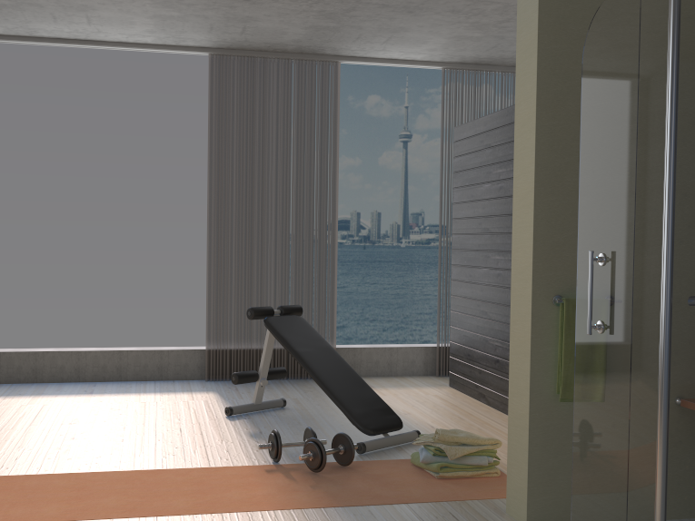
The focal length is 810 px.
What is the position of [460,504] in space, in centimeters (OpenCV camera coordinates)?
(51, 111, 367)

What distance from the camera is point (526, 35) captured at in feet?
11.3

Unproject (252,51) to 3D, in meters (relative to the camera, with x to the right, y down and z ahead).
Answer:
(-0.79, -1.74, 6.68)

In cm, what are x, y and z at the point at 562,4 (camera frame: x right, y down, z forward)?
(88, -105, 336)

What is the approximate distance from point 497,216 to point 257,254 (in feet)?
6.85

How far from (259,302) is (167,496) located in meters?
3.21

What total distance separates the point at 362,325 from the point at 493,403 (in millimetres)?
31469

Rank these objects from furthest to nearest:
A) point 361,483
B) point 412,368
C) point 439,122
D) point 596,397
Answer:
1. point 439,122
2. point 412,368
3. point 361,483
4. point 596,397

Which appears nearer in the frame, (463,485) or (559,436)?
(559,436)

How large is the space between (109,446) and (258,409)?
1237mm

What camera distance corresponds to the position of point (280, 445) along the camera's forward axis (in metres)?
4.22

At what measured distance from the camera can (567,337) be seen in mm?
3330

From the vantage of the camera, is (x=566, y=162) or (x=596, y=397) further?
(x=566, y=162)

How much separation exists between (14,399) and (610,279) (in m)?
4.55

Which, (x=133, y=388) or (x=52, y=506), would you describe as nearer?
(x=52, y=506)

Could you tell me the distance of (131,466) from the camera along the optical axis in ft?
13.6

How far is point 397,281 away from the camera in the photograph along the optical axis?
36730 millimetres

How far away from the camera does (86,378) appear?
6546 millimetres

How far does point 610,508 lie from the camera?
2818 millimetres

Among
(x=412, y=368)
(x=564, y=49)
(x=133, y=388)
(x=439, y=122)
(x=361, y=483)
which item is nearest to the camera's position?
(x=564, y=49)

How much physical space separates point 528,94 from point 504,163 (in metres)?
2.33

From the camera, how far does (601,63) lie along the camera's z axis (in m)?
2.91

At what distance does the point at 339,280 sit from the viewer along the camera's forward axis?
123ft
